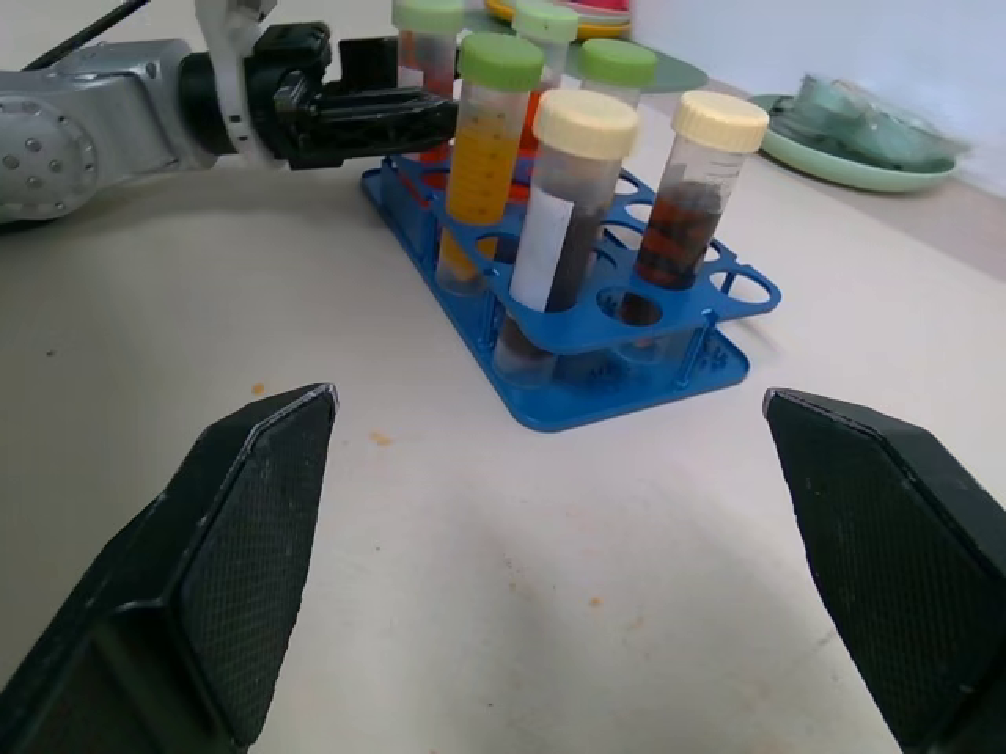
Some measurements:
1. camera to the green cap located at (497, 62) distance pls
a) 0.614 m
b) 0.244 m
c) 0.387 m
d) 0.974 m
b
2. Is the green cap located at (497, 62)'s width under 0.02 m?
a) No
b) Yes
a
